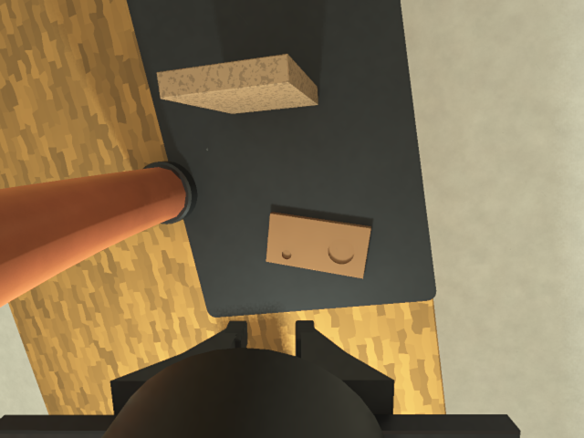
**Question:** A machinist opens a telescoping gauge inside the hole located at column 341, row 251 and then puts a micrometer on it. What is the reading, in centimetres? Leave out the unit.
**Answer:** 4

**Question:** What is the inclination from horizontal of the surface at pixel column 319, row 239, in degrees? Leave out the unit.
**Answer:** 0

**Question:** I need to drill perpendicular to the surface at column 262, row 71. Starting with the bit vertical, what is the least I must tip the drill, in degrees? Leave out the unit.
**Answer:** 0

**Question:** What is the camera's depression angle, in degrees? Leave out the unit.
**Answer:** 72

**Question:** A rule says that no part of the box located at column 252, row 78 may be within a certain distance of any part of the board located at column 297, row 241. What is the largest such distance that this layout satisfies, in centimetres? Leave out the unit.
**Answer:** 14

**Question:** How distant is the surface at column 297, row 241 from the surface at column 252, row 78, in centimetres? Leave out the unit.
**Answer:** 24

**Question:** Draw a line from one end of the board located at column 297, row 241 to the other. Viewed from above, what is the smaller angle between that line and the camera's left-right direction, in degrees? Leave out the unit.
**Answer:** 6

